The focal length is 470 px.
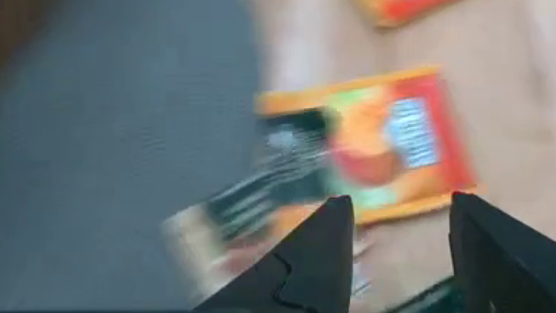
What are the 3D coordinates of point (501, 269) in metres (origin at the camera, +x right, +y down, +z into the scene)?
(0.037, 0.019, 0.073)

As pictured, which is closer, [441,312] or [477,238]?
[477,238]

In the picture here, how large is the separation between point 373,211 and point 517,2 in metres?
0.123

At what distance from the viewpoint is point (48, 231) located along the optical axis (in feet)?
0.677

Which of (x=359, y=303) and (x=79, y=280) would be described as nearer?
(x=359, y=303)

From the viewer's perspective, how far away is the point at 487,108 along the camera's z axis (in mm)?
176

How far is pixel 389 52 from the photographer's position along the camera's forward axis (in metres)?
0.204

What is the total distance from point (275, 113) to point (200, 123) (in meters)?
0.036

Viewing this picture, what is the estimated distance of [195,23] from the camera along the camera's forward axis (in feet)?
0.816

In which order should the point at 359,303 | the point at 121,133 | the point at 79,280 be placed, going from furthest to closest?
the point at 121,133
the point at 79,280
the point at 359,303

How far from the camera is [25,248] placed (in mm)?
205

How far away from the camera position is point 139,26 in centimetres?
25.9

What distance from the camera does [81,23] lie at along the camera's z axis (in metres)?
0.273

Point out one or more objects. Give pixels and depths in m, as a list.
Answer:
- orange sachet (372, 143): 0.179 m

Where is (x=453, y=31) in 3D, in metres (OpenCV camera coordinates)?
(0.080, -0.057, 0.200)

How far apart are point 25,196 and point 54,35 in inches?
3.97

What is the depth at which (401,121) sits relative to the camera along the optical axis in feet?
0.591

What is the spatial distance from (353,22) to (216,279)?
131mm
